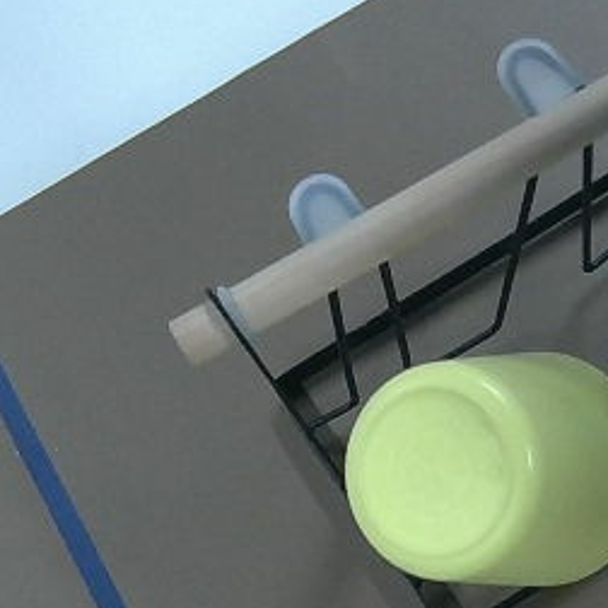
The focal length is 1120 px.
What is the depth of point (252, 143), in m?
0.532
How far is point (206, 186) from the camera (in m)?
0.526
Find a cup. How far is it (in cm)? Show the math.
Position in the image: (498, 469)
Opposite edges: (498, 355), (498, 582)
Size in the image = 582 - 355 = 227 px
Actual size ~ 6.2 cm
Depth = focal length * actual size / size in the image = 1120 * 6.2 / 227 = 30.6 cm
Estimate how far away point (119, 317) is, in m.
0.507
